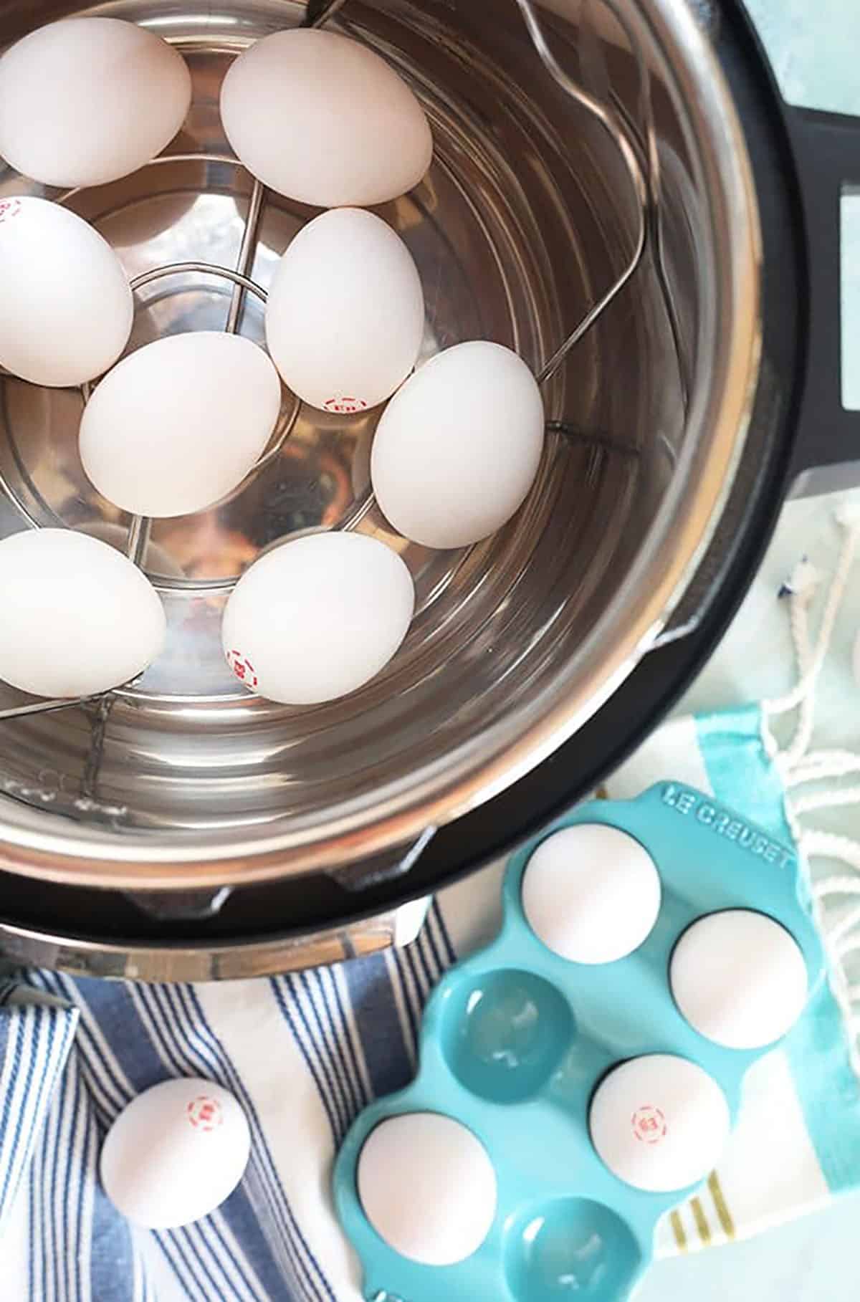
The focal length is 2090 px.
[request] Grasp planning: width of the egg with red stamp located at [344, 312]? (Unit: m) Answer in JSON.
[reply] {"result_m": 0.041}
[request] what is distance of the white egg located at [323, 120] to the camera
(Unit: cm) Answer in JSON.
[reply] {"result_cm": 55.3}
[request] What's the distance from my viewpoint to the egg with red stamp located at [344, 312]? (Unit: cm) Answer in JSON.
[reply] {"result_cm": 54.3}
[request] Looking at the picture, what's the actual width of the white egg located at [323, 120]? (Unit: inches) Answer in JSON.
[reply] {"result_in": 1.8}
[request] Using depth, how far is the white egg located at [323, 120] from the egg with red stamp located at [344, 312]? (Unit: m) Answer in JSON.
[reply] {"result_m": 0.054}
